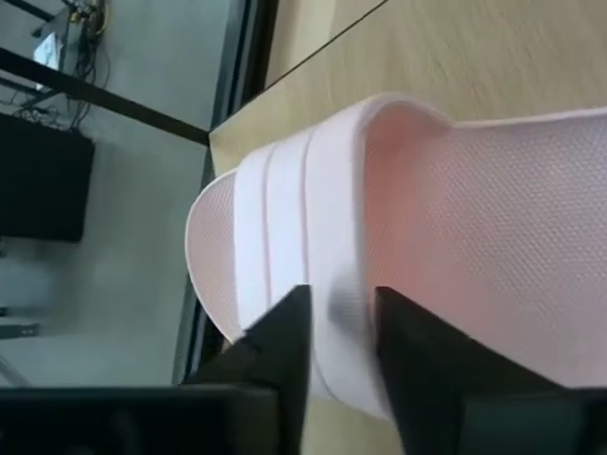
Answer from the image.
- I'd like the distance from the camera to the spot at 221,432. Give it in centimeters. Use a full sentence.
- The spot at 221,432 has a depth from the camera of 3.6cm.
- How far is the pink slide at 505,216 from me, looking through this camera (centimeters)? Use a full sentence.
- From the viewpoint of this photo, the pink slide at 505,216 is 12.0cm away.
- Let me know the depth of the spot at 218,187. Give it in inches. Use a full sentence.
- The range from the camera to the spot at 218,187 is 5.9in.
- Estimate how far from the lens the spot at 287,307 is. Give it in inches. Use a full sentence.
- From the viewpoint of this photo, the spot at 287,307 is 3.5in away.
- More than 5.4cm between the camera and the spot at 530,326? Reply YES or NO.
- YES.
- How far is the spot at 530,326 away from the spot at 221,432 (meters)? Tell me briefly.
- Straight-line distance, the spot at 530,326 to the spot at 221,432: 0.109m.
